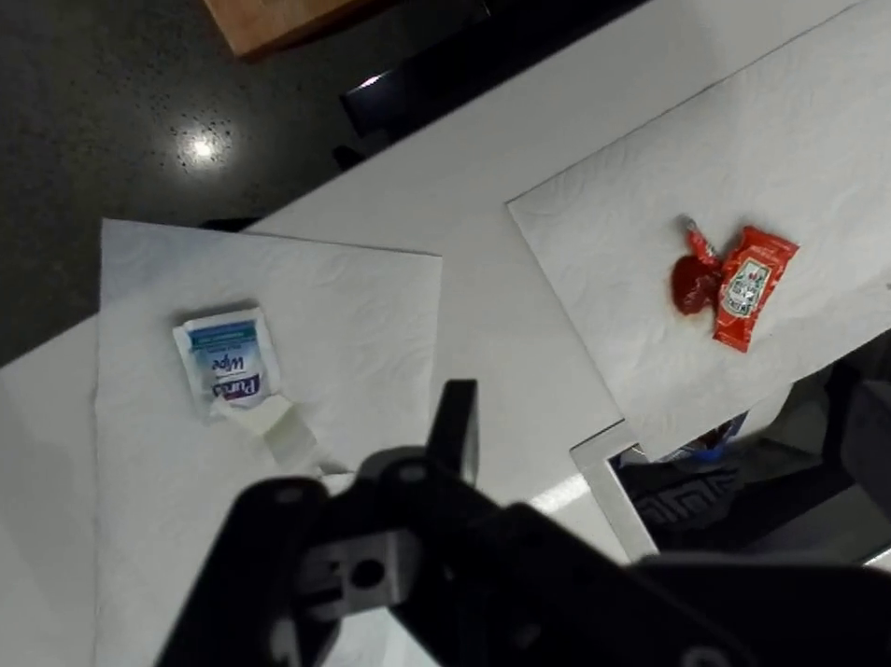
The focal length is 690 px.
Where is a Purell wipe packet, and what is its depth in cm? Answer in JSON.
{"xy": [225, 346], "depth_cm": 37.8}
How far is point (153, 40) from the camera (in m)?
1.203
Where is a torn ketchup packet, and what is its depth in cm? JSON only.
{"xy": [756, 262], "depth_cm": 40.0}
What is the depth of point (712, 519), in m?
0.687
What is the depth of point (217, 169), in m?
1.260
